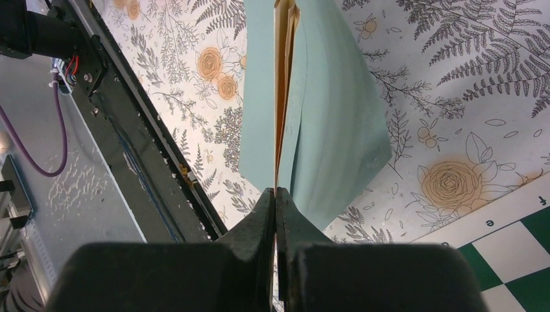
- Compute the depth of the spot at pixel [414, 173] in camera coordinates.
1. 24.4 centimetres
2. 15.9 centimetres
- 1.
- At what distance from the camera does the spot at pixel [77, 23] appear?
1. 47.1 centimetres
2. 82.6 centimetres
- 1.
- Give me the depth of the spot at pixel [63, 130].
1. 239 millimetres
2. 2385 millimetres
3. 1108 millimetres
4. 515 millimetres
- 4.
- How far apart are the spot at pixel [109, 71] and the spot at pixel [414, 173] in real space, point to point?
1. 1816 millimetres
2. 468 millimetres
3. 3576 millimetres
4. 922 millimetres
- 2.
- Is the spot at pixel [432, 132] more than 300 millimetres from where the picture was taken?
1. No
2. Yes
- 1.
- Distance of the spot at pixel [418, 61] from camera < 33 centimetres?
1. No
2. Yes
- 2.
